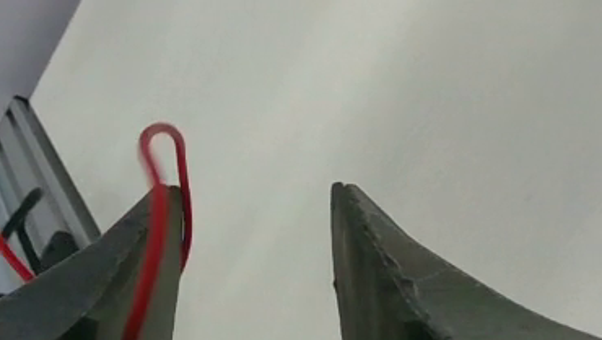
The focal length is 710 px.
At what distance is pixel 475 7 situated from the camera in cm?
31.1

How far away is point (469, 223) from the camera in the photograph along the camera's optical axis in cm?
28.6

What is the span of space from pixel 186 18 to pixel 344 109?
0.587ft

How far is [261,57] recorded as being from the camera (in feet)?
1.340

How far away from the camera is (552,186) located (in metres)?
0.267

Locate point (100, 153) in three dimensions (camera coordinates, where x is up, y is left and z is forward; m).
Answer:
(0.012, 0.150, 0.515)

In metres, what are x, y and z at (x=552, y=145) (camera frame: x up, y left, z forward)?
(0.010, -0.094, 0.271)

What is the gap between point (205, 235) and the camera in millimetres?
402

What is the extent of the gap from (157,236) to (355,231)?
1.23 inches

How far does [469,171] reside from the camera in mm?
292

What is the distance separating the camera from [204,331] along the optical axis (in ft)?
1.256

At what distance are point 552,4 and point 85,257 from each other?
24.0cm

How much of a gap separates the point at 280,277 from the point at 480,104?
0.425 feet

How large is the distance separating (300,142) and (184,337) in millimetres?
127

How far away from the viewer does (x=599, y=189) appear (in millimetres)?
254

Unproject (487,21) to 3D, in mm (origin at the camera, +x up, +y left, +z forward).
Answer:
(64, -80, 304)

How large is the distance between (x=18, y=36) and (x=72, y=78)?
0.352 ft

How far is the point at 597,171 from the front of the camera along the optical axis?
25.6 cm
